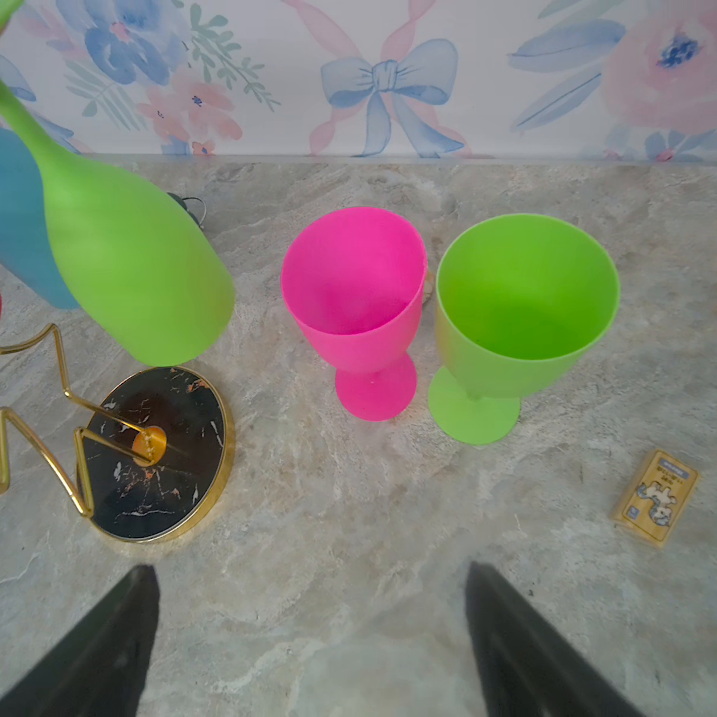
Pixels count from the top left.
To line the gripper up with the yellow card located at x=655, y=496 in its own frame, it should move 245 millimeters to the right and 119 millimeters down.
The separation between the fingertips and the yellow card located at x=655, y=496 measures 309 millimeters.
